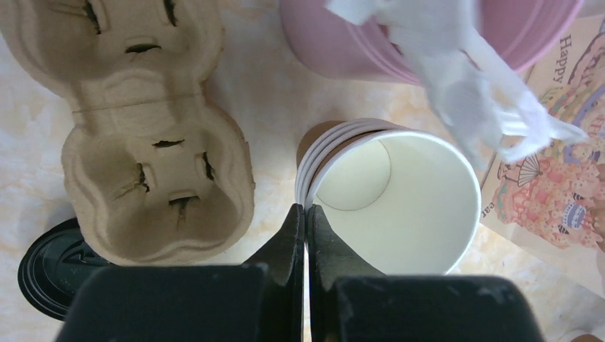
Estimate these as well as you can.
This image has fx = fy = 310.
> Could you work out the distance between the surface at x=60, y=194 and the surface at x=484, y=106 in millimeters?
~305 millimetres.
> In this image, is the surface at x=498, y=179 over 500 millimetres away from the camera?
No.
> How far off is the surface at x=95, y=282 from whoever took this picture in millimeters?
~33 millimetres.
